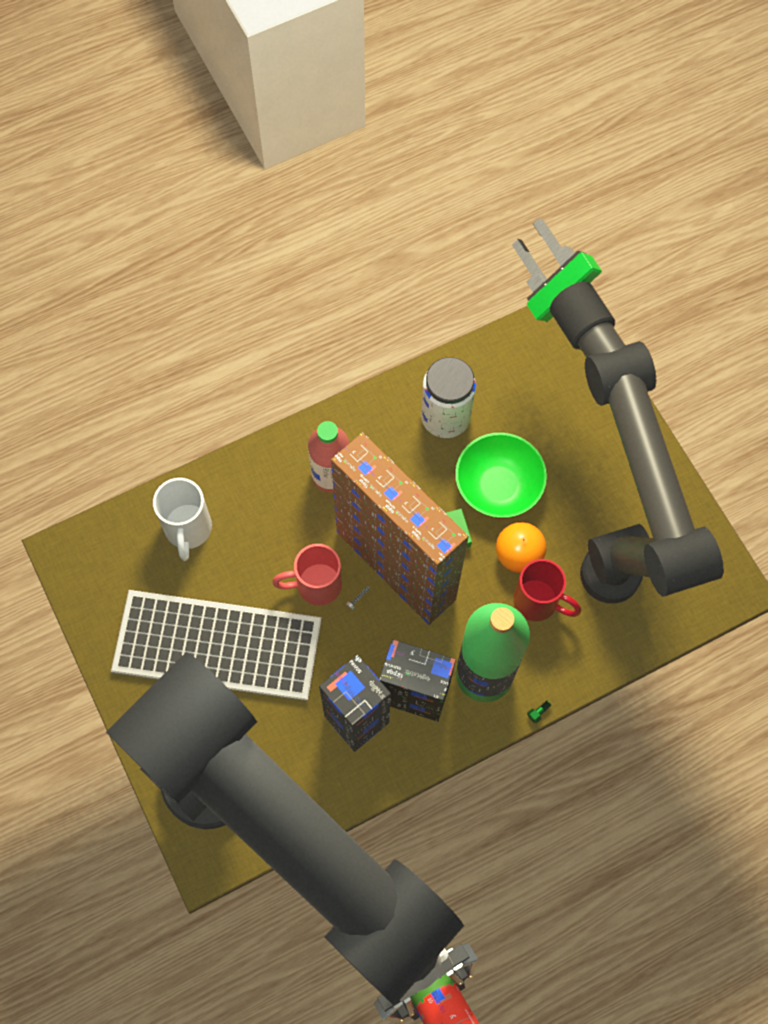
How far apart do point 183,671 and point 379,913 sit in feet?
1.096

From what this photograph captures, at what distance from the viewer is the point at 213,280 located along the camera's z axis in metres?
3.135

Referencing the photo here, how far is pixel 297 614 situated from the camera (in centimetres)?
209.3

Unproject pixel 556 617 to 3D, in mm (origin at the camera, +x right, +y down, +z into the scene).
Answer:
(266, 163, 2107)

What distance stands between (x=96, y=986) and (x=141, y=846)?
271 mm

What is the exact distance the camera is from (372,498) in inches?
72.62

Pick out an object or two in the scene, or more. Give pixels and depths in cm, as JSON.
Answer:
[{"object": "bowl", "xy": [501, 475], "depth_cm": 218.3}, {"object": "bottle", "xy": [323, 452], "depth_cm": 204.8}]

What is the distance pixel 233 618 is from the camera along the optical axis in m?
2.086

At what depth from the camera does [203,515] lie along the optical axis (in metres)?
2.069

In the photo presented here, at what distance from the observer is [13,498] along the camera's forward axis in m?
2.949

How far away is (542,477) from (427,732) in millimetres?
438

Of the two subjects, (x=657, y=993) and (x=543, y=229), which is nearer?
(x=543, y=229)

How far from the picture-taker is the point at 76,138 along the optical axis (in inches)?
128.52

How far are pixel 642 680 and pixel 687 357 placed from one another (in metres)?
0.757

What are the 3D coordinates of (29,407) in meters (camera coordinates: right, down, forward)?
(-0.785, -0.232, 3.023)

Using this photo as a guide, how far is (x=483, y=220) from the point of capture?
3194 millimetres

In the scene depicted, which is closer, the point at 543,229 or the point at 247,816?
the point at 247,816

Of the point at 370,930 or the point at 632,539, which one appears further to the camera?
the point at 632,539
